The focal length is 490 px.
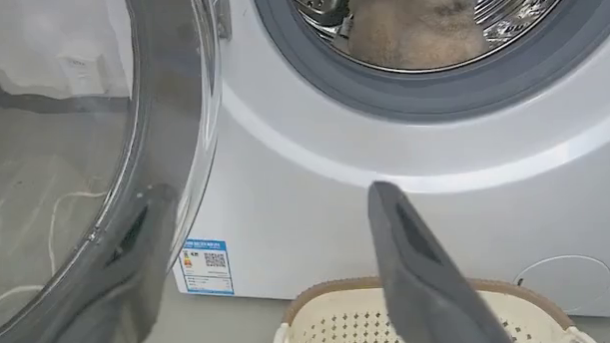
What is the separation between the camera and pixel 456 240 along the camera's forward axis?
58.2 centimetres

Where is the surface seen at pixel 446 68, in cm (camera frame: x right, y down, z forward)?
(16.1, -11.8, 56.3)

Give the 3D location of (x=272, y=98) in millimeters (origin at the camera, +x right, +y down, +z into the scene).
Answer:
(-34, -76, 505)

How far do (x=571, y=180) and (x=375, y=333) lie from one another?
10.92 inches

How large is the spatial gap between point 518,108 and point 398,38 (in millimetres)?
217

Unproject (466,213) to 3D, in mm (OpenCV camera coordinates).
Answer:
(181, 48, 556)

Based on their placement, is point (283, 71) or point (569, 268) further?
point (569, 268)

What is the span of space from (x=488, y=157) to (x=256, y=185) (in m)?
0.255

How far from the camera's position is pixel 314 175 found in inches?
21.27

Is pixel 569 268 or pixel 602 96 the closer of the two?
pixel 602 96

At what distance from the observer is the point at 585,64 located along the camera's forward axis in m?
0.462

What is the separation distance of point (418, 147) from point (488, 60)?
0.389 feet

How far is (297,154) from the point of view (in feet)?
1.752

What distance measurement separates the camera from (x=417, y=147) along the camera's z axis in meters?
0.528

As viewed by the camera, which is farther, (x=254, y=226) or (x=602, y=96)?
(x=254, y=226)

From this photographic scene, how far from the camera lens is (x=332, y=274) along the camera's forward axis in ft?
2.095

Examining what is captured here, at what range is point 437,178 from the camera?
21.42 inches

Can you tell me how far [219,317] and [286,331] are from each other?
232mm

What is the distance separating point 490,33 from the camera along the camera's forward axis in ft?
2.006

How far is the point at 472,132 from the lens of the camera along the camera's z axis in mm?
513

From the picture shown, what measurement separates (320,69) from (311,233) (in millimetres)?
211
